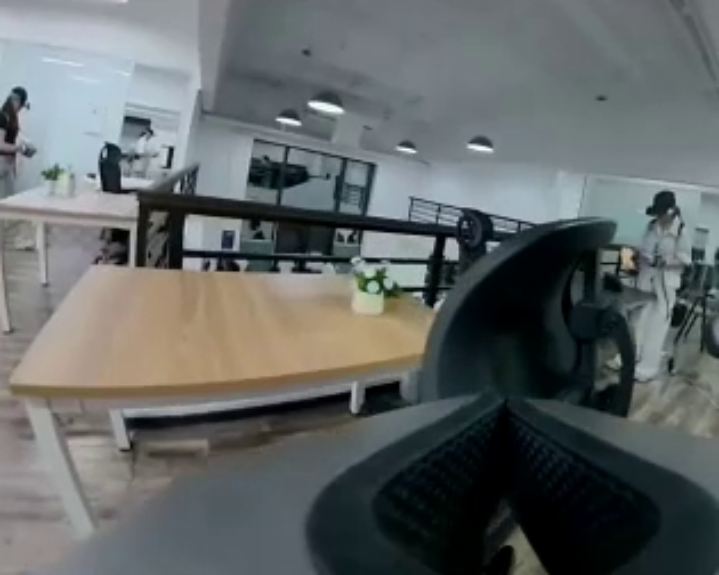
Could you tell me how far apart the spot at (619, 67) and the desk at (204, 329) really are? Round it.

206in

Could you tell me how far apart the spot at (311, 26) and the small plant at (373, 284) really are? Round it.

196in

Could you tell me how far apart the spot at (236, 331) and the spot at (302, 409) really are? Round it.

42in

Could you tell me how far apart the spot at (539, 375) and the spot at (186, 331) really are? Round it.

36in

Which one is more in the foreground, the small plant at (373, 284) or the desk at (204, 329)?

the desk

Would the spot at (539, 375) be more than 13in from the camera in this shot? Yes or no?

no

